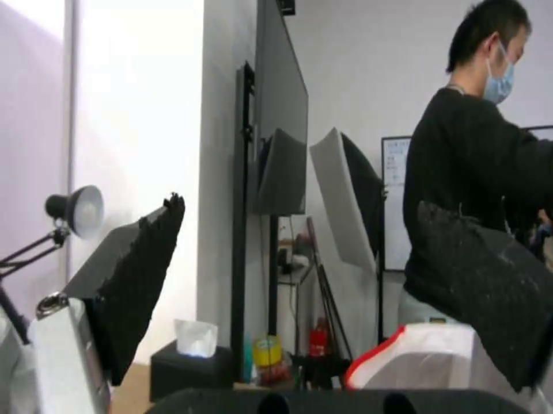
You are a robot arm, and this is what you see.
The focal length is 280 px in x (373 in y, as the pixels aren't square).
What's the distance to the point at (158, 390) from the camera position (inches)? 29.8 in.
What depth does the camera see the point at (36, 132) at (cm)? 110.2 cm.
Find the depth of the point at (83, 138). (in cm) 108.6 cm.
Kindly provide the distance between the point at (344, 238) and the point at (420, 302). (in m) 1.002 m.
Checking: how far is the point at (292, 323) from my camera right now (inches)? 81.8 in.
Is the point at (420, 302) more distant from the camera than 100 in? Nope.
